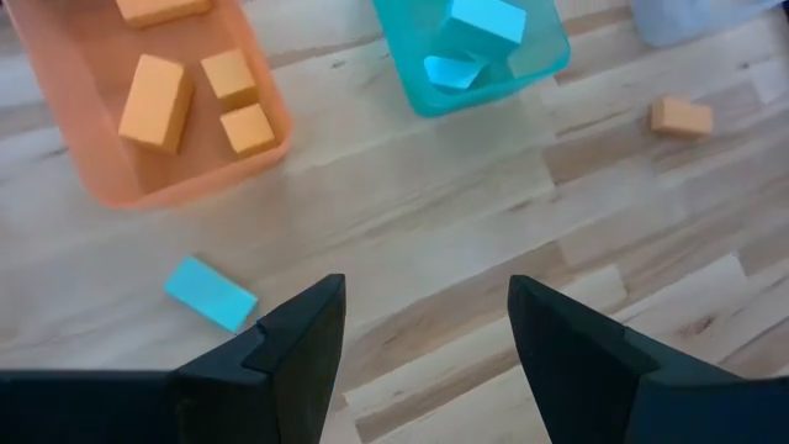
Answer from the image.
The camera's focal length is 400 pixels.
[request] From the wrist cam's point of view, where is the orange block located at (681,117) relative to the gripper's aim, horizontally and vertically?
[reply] right 0.273 m, then up 0.022 m
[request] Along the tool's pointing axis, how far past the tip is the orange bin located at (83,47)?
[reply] 0.226 m
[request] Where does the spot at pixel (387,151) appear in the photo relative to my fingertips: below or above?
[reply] above
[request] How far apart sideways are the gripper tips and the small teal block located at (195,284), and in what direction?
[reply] left 0.154 m
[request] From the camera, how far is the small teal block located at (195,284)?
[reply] 0.283 m
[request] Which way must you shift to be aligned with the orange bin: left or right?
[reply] left
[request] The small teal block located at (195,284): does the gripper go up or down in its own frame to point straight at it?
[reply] down
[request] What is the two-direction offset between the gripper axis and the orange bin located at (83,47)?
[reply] left 0.246 m, then up 0.080 m
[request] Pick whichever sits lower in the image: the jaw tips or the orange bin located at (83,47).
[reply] the jaw tips
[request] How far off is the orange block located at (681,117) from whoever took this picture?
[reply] 0.396 m
